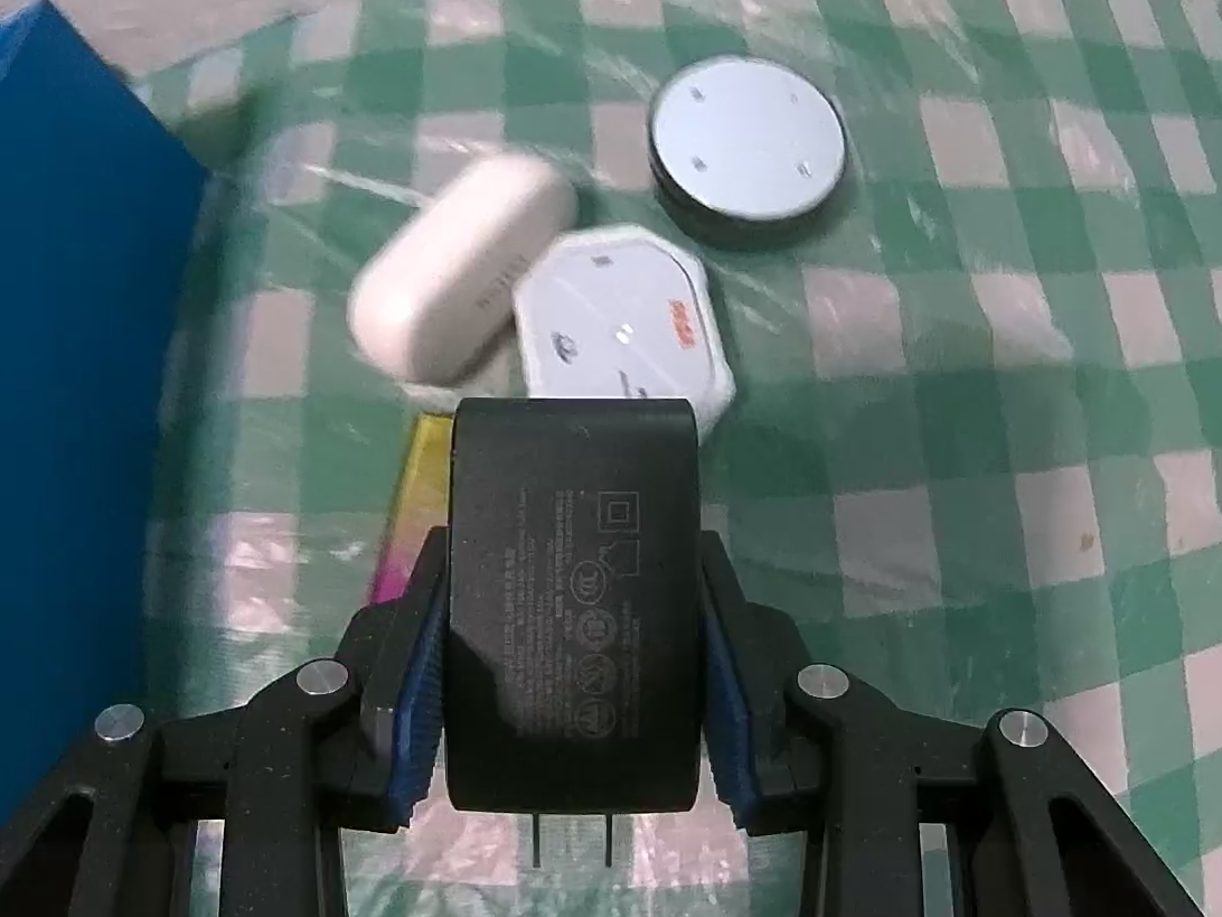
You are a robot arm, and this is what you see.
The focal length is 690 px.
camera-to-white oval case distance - 6 inches
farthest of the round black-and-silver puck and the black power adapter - the round black-and-silver puck
